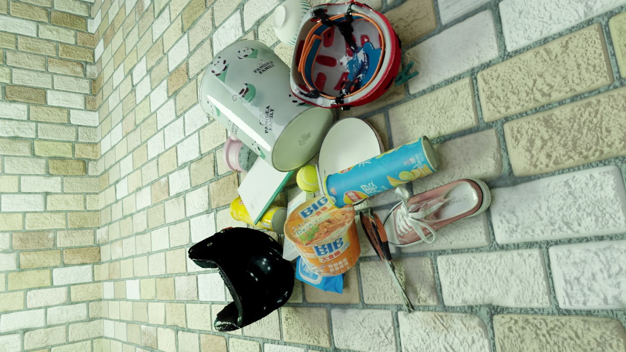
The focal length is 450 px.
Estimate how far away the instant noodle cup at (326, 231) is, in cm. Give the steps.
Edges: (322, 195), (322, 276)
Real span parallel to the image plane: about 16.7 cm
Span in the image = 276 - 195 = 81 px
Depth = focal length * real span / span in the image = 450 * 16.7 / 81 = 92.8 cm
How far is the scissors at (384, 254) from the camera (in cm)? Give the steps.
Edges: (366, 210), (412, 312)
Real span parallel to the image plane: about 21.8 cm
Span in the image = sqrt((412 - 366)^2 + (312 - 210)^2) = 112 px
Depth = focal length * real span / span in the image = 450 * 21.8 / 112 = 87.6 cm
